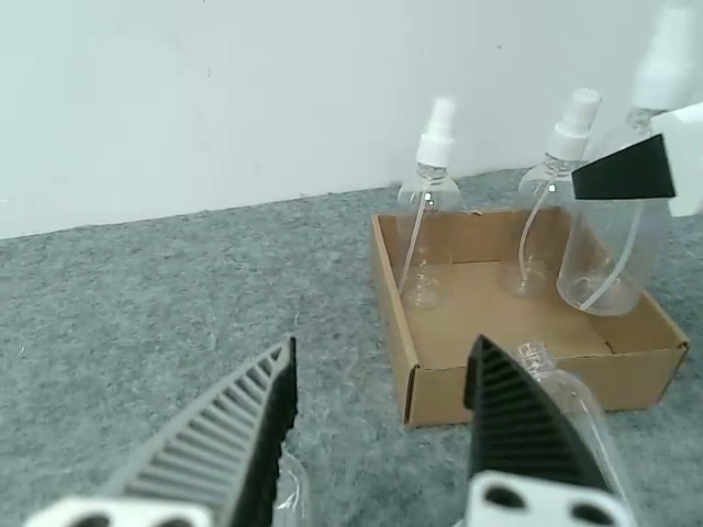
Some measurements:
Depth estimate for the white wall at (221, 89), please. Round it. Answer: 44cm, roughly.
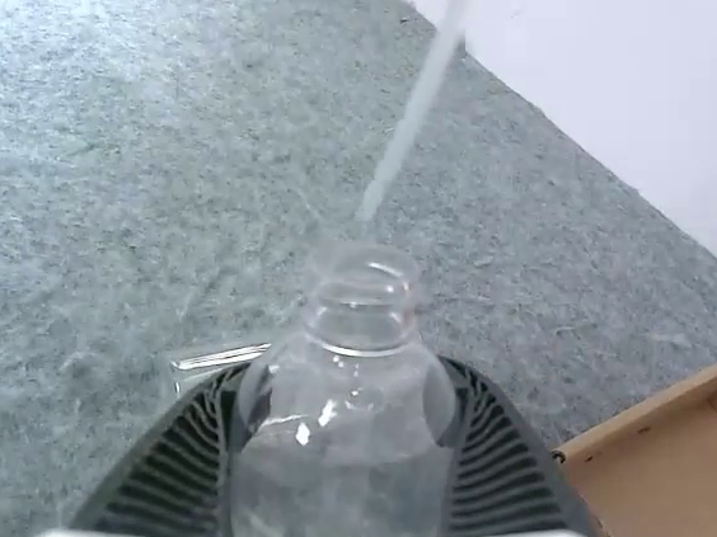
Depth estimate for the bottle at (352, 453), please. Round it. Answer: 11cm, roughly.
